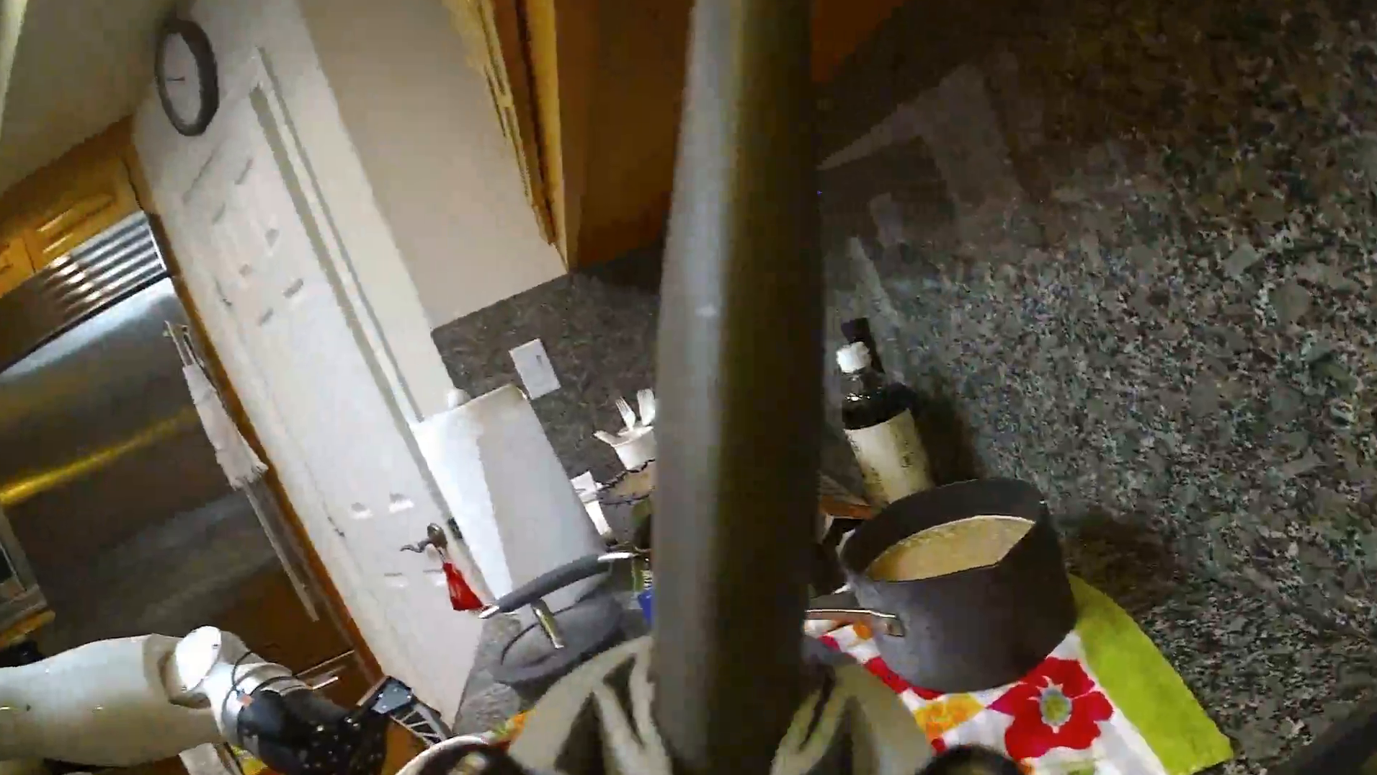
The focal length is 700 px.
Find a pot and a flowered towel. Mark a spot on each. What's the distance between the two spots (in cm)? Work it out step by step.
Pot: at (963, 631), depth ≈ 43.4 cm
Flowered towel: at (1104, 725), depth ≈ 37.2 cm
Difference across the image ≈ 7.5 cm
Depth difference = 43.4 - 37.2 = 6.2 cm
Straight-line distance = sqrt(difference across the image^2 + depth difference^2) = sqrt(7.5^2 + 6.2^2) = 9.7 cm
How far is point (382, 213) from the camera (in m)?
1.396
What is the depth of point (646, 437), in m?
1.307
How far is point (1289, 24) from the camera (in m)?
0.252
